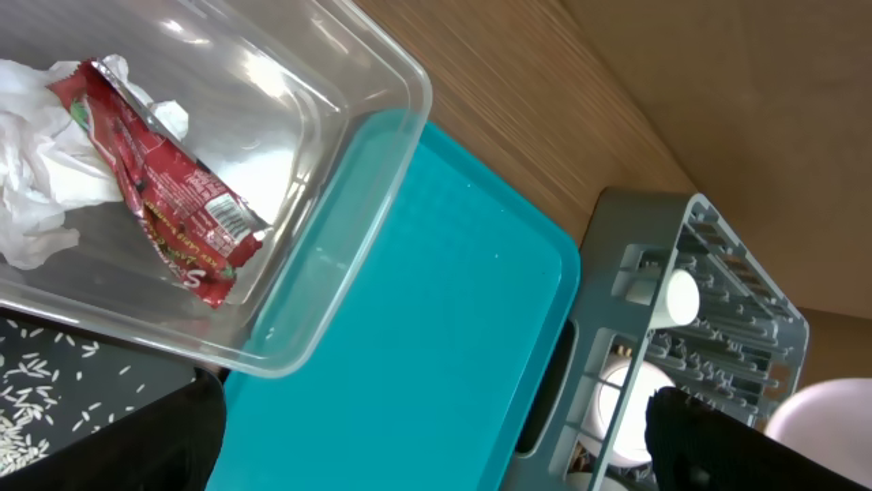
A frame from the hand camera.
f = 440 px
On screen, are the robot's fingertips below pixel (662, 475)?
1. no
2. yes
1. no
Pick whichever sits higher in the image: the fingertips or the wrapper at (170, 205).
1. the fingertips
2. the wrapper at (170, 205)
2. the wrapper at (170, 205)
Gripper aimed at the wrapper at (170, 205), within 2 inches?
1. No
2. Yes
1. No
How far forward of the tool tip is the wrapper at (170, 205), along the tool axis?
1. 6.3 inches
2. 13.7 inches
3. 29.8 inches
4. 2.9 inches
1. 6.3 inches
